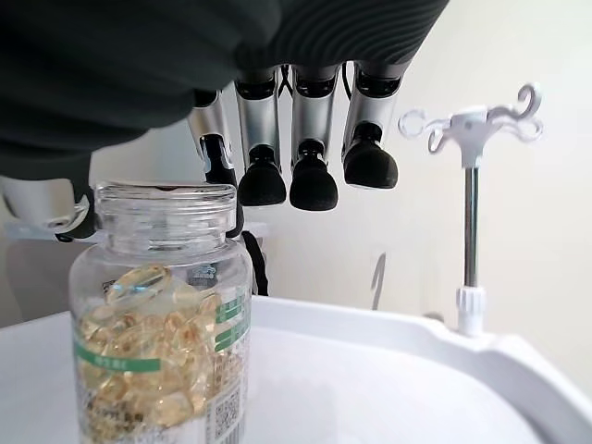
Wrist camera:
Q: Pixel (473, 309) vs pixel (385, 287), which is nearer the lens?
A: That's pixel (473, 309).
Q: distance camera pixel (488, 126)
A rough figure will do.
A: I'd say 40 cm.
Q: What's the distance to pixel (542, 310) from the camera position? A rough figure will do.
A: The depth is 51 cm.
Q: Give the depth of pixel (444, 362) relative to the camera. A rough figure will do.
A: About 39 cm from the camera.
Q: What's the range from the camera to pixel (396, 261)? A rough figure will do.
A: It's 60 cm away.
